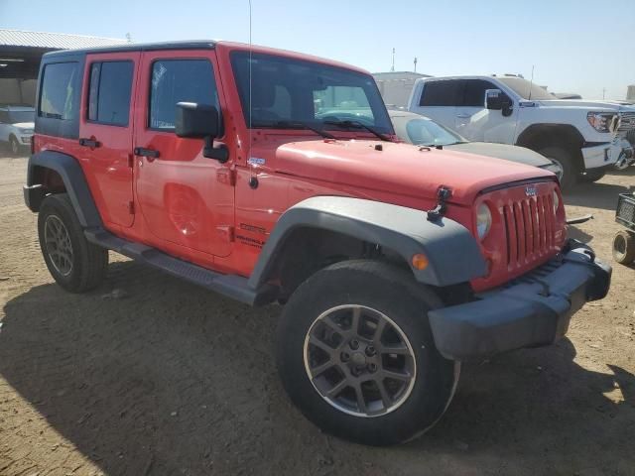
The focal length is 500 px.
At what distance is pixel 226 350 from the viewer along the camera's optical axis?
3422mm

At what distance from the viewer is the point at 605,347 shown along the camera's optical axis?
3520mm

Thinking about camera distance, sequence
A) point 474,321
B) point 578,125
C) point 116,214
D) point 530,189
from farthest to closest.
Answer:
1. point 578,125
2. point 116,214
3. point 530,189
4. point 474,321

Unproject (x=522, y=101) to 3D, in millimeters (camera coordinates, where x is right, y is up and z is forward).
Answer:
(3707, 2468, 8992)

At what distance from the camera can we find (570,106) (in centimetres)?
873

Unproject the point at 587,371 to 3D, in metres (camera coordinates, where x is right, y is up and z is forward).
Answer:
(1.74, -0.86, 3.20)

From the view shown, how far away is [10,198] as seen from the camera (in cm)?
871

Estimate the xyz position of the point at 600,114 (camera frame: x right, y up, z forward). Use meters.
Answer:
(4.82, 2.10, 8.45)

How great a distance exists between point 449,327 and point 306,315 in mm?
747

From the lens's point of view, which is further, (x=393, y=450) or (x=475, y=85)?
(x=475, y=85)

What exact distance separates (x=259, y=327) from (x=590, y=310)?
8.91 ft

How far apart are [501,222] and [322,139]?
1245 millimetres

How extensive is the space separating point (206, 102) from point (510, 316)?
2136 mm

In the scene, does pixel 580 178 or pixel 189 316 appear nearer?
pixel 189 316

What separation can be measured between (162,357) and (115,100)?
6.33ft

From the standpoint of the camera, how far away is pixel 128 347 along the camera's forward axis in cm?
342

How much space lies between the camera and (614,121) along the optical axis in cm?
858

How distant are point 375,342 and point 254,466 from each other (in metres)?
0.80

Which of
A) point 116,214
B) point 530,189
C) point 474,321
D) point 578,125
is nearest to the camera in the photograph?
point 474,321

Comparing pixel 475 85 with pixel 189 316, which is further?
pixel 475 85

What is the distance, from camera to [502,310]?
213 cm

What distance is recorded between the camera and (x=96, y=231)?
399cm

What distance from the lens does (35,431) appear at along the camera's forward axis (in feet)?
8.35
